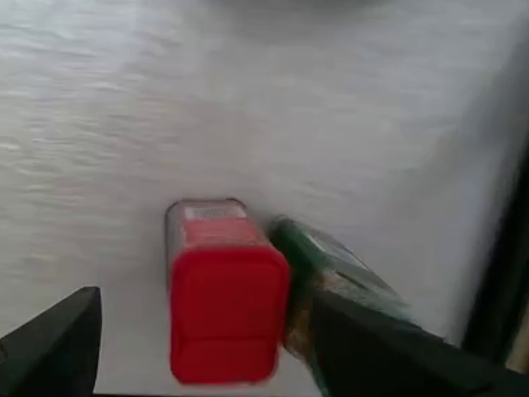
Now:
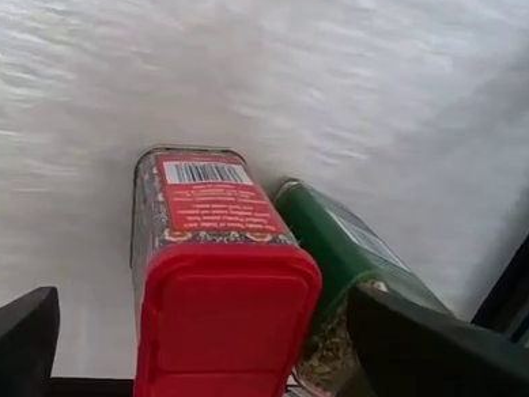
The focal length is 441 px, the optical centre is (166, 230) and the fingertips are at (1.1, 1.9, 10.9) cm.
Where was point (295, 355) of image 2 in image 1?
[281, 326]
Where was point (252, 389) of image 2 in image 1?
[252, 352]
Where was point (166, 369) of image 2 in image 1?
[190, 336]
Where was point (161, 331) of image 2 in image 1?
[183, 311]
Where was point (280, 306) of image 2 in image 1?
[263, 286]
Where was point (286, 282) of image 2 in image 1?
[264, 269]
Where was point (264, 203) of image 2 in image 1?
[253, 226]
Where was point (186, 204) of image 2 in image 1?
[198, 227]
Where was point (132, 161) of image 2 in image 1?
[163, 211]
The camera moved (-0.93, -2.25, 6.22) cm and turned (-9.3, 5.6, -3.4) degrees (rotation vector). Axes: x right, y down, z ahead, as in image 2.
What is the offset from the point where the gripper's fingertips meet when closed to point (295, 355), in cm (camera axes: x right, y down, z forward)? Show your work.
Match in image 1: (281, 326)
Lens distortion: small
Corrected for the turn = (281, 326) rotated by (9.3, -5.6, 3.4) degrees = (230, 257)
Disparity in y = 257 − 355 = -98 px
Pixels from centre = 257 − 230 = 27 px
Depth = (focal length × move down − pixels from centre × move ahead) ÷ disparity = (441 × (-2.25) − 27 × 6.22) ÷ (-98) = (-992.25 − 167.94) ÷ (-98) = -1160.19 ÷ (-98) = 11.8 cm
Right of the camera = (x − centre x) × depth ÷ focal length = (295 − 166) × 11.8 ÷ 441 = 3.5 cm
Down from the camera = (y − centre y) × depth ÷ focal length = (355 − 230) × 11.8 ÷ 441 = 3.3 cm
Offset = (right, down, depth) − fingertips = (3.5, 3.3, 11.8) − (1.1, 1.9, 10.9) = (2.4, 1.4, 0.9) cm
Would closing now pinch that exact spot? maybe
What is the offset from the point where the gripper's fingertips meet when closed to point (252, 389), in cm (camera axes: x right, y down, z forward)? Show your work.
Match in image 1: (252, 352)
Lens distortion: small
Corrected for the turn = (252, 352) rotated by (9.3, -5.6, 3.4) degrees = (201, 280)
Disparity in y = 280 − 389 = -109 px
Pixels from centre = 280 − 230 = 50 px
Depth = (focal length × move down − pixels from centre × move ahead) ÷ disparity = (441 × (-2.25) − 50 × 6.22) ÷ (-109) = (-992.25 − 311) ÷ (-109) = -1303.25 ÷ (-109) = 12.0 cm
Right of the camera = (x − centre x) × depth ÷ focal length = (252 − 166) × 12.0 ÷ 441 = 2.3 cm
Down from the camera = (y − centre y) × depth ÷ focal length = (389 − 230) × 12.0 ÷ 441 = 4.3 cm
Offset = (right, down, depth) − fingertips = (2.3, 4.3, 12.0) − (1.1, 1.9, 10.9) = (1.2, 2.4, 1.1) cm
Would closing now pinch that exact spot? no
